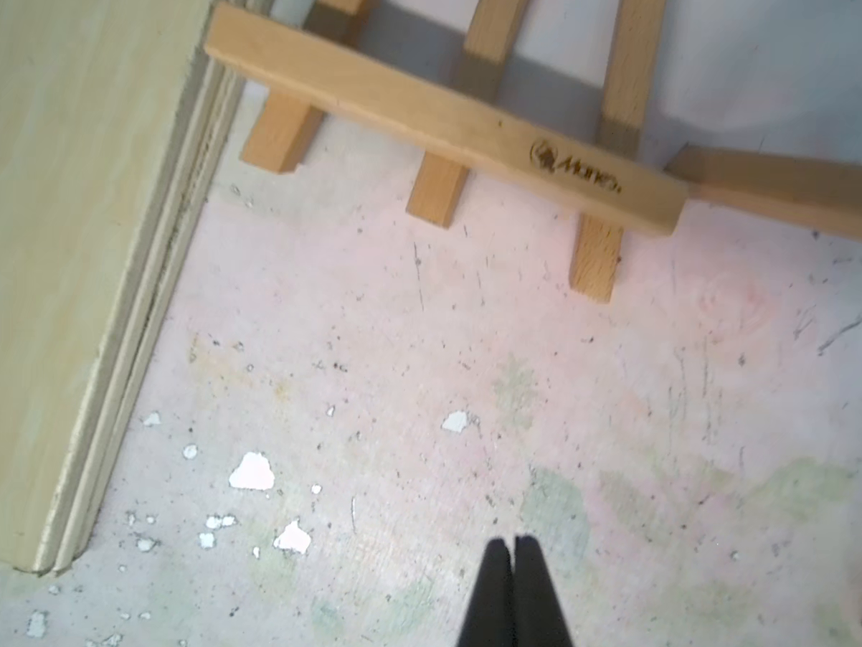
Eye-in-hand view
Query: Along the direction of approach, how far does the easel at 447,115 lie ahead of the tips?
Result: about 132 mm
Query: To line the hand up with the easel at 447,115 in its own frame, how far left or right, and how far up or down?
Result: left: 21 mm and up: 57 mm
